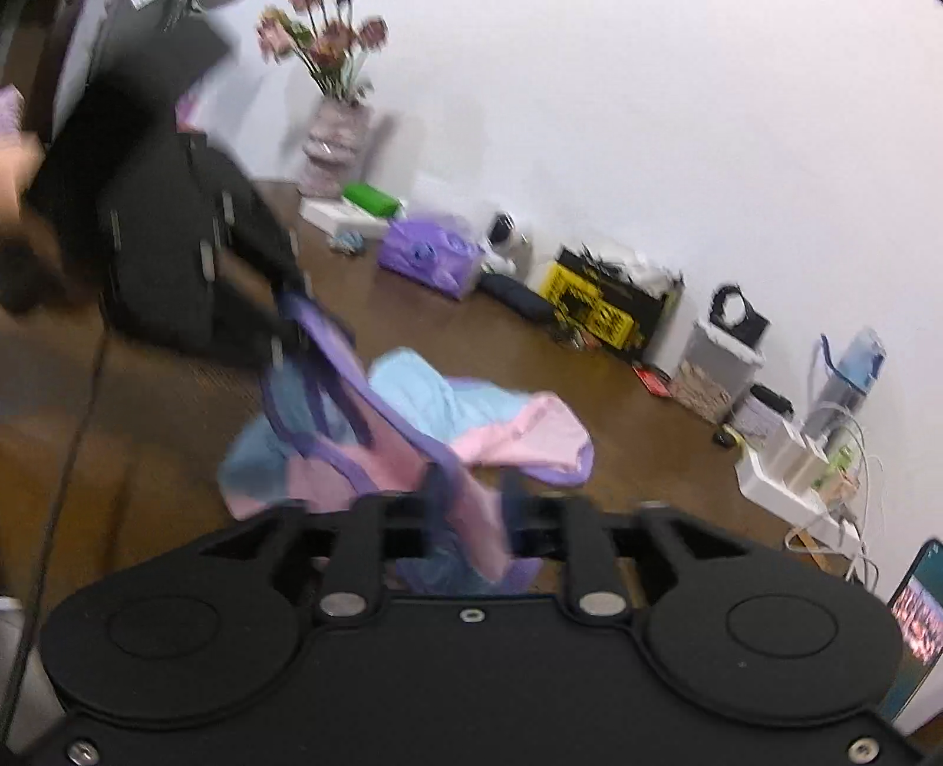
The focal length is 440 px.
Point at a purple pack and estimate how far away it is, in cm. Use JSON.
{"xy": [420, 251], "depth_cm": 60.5}
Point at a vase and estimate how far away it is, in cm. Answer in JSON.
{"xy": [335, 145], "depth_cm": 85.5}
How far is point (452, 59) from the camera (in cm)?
79.3
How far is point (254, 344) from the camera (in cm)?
16.9
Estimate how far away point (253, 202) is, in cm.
20.5
